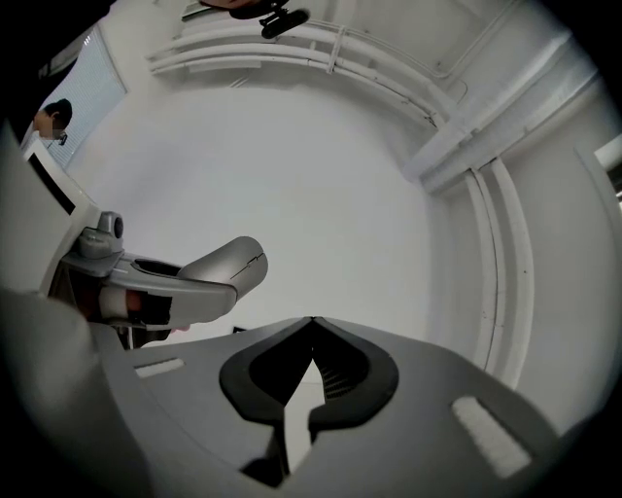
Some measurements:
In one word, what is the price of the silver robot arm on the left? Unknown
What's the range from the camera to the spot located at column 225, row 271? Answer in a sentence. That's 12.3 cm.
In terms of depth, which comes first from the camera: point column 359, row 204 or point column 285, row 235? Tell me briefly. Should be point column 285, row 235.
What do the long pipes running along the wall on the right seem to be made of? They seem to be made of metal painted white.
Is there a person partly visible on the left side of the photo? Yes, a person with dark hair or headwear is partly visible at the left edge.
